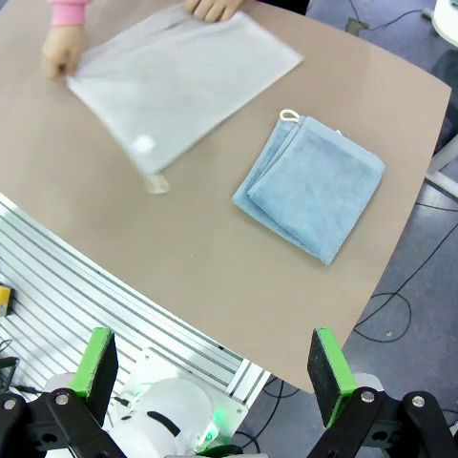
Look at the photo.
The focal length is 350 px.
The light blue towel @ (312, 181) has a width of 17.6 centimetres.
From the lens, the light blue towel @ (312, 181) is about 50.2 centimetres away.
